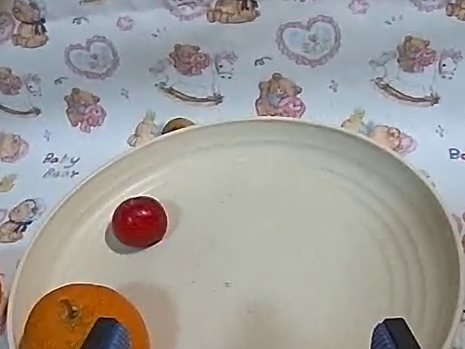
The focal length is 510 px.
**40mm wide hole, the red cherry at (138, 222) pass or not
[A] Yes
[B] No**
[A] Yes

